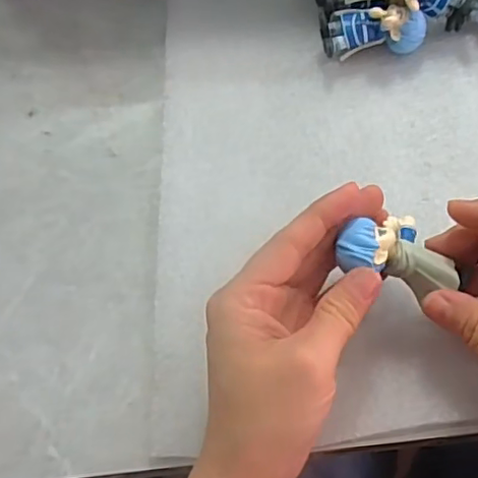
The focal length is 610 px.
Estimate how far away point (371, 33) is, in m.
0.356
